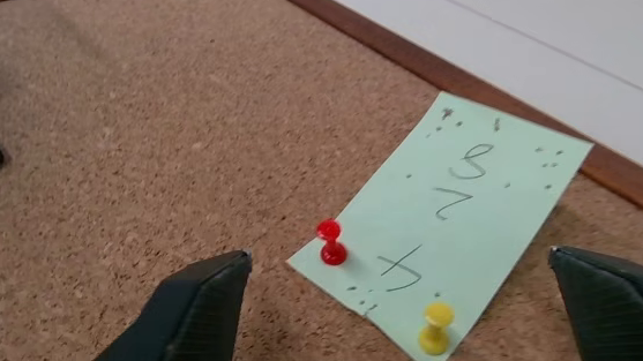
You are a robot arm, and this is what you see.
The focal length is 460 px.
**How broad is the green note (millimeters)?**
51

